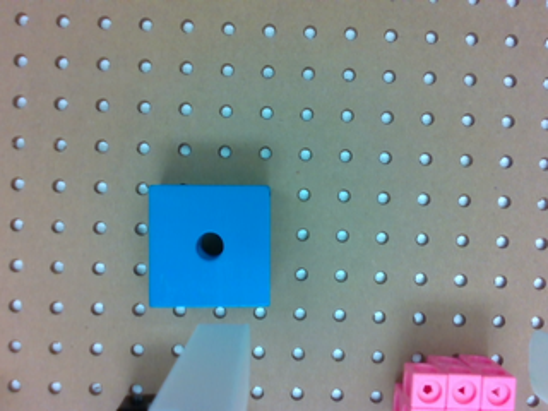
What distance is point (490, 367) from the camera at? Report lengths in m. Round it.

0.32

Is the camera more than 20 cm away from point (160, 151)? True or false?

True

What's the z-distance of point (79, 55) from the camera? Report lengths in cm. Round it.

33

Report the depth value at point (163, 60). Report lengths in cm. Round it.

33

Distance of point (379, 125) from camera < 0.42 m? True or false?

True

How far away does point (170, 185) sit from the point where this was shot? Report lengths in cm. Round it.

30

